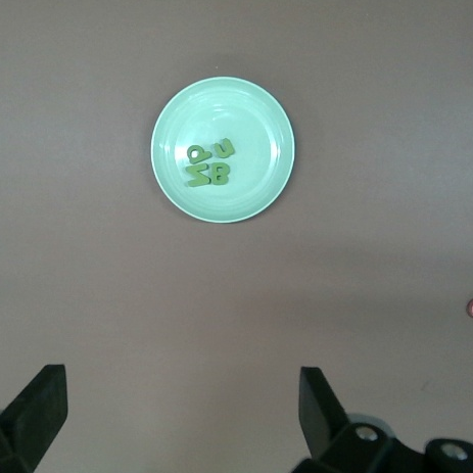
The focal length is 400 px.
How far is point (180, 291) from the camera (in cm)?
60.3
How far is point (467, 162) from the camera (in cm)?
56.0
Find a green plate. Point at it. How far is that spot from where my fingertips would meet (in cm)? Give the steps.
Where the fingertips would meet: pixel (182, 389), depth: about 16.4 cm
Green plate: pixel (221, 116), depth: about 56.2 cm
Ahead = object depth - fingertip depth = 56.2 - 16.4 = 39.8 cm
Right of the fingertips: about 3.0 cm
Down from the fingertips: about -23.6 cm
Distance = sqrt(ahead^2 + right^2 + down^2) = sqrt(39.8^2 + 3.0^2 + (-23.6)^2) = 46.4 cm
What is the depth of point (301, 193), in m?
0.58
